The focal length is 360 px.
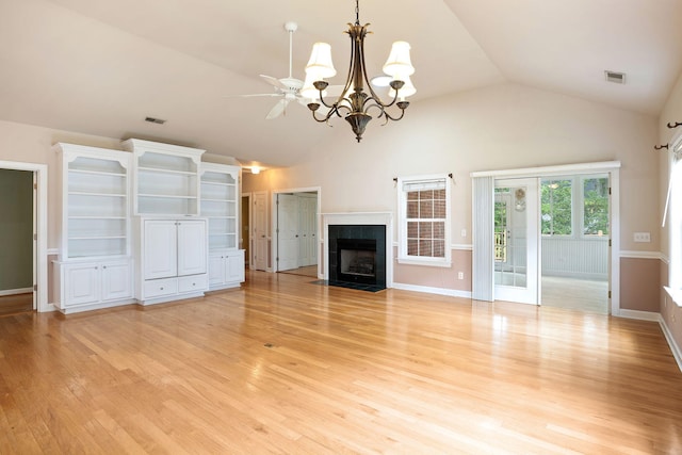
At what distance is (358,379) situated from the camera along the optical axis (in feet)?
9.73

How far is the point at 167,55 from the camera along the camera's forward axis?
15.4 feet

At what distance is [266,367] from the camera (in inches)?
127

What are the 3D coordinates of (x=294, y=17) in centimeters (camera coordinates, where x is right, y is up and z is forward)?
(-51, 230, 397)

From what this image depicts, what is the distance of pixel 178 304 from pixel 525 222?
18.4ft

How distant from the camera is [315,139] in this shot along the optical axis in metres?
7.96

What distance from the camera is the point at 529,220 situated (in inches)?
219

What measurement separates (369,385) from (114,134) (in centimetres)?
566

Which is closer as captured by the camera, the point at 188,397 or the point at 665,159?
the point at 188,397

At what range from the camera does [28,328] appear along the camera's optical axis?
14.6 feet

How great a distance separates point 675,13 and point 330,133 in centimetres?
602

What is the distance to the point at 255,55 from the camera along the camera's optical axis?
4.84m

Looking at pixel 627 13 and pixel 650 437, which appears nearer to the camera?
pixel 650 437

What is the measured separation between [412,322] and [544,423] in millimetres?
2397

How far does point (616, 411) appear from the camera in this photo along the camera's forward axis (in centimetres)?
246

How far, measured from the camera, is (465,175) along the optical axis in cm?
612

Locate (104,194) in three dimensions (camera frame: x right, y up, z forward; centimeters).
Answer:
(-371, 52, 571)

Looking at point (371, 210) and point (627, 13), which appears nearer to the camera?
point (627, 13)

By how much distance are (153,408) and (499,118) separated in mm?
5834

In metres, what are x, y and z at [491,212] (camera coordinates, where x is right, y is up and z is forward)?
(2.41, 0.24, 5.79)

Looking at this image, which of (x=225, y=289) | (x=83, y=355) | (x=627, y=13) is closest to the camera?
(x=627, y=13)

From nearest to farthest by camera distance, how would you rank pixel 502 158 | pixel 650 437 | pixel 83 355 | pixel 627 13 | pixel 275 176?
pixel 650 437 < pixel 627 13 < pixel 83 355 < pixel 502 158 < pixel 275 176

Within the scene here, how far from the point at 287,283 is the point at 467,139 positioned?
14.6 feet
